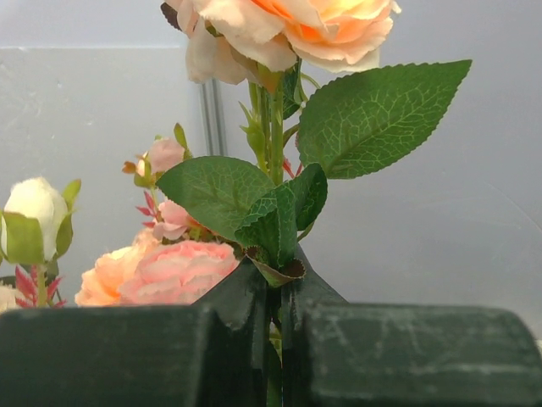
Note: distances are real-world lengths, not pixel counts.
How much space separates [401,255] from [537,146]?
245 mm

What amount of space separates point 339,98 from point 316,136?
0.47 inches

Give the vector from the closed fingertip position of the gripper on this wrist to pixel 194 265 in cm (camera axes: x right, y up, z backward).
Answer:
(-4.3, -1.5, -5.3)

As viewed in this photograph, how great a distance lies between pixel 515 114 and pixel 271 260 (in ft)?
1.523

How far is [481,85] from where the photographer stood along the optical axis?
17.79 inches

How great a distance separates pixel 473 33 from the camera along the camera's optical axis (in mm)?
442

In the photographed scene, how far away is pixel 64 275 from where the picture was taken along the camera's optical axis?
0.585m

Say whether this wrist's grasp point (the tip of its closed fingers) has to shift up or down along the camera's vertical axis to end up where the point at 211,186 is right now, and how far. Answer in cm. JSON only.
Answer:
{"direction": "up", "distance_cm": 2.4}

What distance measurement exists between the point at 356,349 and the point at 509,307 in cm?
59.6

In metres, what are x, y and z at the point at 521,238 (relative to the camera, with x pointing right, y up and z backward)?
(0.332, -0.047, -0.473)

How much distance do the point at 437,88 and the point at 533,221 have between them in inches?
18.80

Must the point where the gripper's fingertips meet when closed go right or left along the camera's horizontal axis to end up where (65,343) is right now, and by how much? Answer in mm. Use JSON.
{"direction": "left", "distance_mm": 19}

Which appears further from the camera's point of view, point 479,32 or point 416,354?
point 479,32

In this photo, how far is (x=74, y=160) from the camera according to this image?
22.39 inches

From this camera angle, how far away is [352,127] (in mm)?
96

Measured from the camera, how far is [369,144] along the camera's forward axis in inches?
3.79

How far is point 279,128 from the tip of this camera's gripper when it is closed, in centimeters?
5.8

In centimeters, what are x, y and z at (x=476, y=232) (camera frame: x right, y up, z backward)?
(29.0, -4.1, -50.5)

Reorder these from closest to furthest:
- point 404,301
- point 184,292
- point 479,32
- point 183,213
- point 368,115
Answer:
point 368,115
point 184,292
point 183,213
point 479,32
point 404,301

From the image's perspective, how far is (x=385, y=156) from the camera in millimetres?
97

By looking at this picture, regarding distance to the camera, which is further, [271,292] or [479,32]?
[479,32]

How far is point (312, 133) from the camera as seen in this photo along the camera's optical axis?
101 mm

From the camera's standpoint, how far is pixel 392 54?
503mm

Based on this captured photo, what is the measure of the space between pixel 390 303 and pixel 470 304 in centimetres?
12.8

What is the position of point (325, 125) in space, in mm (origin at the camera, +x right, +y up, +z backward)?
(15, 21, -98)

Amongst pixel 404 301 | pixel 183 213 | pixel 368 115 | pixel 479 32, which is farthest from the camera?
pixel 404 301

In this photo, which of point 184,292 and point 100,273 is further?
point 100,273
